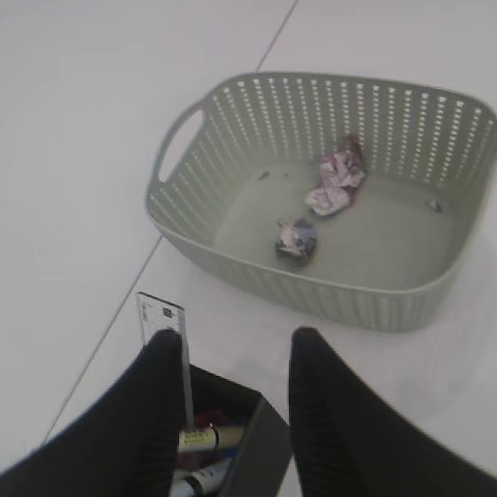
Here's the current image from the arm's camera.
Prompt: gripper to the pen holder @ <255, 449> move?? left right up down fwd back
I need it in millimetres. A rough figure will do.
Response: 12 to the right, 116 down and 94 forward

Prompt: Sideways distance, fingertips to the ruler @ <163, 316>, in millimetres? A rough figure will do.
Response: 33 to the left

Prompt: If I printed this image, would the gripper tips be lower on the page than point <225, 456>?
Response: no

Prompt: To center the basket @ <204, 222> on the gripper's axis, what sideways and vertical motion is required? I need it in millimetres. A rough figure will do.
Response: 21 to the left and 69 down

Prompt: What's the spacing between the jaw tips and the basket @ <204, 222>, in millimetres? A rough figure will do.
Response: 296

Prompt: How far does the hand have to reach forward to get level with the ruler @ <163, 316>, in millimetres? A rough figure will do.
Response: 114

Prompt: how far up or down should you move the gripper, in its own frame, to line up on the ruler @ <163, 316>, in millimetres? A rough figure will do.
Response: 54 down

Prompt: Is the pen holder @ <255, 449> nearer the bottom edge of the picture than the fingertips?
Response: yes

